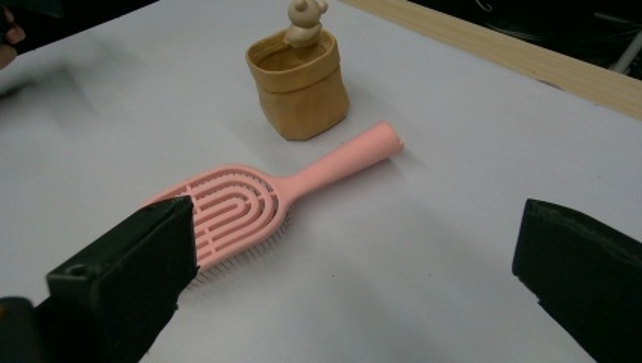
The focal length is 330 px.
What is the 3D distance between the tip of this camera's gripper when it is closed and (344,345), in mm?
131

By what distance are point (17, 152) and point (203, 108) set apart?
8.04 inches

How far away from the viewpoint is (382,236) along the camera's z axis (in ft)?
0.802

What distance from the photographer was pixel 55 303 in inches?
2.21

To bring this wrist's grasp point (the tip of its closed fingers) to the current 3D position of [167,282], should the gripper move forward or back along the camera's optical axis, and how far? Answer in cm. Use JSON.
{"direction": "back", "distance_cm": 3.8}

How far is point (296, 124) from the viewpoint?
11.58 inches

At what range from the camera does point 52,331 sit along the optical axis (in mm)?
57

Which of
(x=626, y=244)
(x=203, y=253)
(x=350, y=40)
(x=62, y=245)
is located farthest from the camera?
(x=350, y=40)

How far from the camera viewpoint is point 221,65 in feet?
1.338

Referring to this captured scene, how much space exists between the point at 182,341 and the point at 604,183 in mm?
325

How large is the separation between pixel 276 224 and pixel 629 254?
0.190m

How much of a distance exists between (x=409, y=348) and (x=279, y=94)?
206 mm

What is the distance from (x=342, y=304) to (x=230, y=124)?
0.703ft

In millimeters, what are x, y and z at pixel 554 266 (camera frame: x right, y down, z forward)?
(51, 19, 71)

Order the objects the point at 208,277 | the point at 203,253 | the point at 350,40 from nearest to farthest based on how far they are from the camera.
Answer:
1. the point at 203,253
2. the point at 208,277
3. the point at 350,40

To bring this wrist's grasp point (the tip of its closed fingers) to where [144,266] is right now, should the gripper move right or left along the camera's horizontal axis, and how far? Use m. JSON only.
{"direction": "left", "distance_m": 0.045}

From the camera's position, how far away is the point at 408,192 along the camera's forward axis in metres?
0.266

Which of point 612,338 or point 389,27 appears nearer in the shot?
point 612,338

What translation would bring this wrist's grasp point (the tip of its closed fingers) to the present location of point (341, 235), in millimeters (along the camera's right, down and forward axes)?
(7, 34, 137)

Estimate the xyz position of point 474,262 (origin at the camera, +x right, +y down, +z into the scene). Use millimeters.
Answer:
(105, 55, 223)

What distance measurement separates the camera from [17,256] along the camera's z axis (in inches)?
10.70

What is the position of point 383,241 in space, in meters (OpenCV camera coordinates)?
(0.047, 0.044, 0.242)

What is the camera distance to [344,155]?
0.259 m

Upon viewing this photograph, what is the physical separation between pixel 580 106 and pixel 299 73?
26.2cm

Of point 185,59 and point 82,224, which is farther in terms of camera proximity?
point 185,59

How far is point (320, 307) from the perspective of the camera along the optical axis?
21.8 cm

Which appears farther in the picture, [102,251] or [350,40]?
[350,40]
